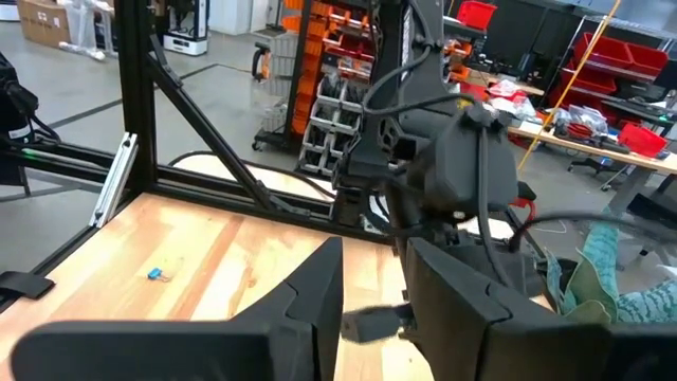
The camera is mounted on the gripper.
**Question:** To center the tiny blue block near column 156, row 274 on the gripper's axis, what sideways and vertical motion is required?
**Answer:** 25.1 cm to the left, then 19.9 cm down

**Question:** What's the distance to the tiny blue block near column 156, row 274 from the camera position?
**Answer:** ~44.0 cm

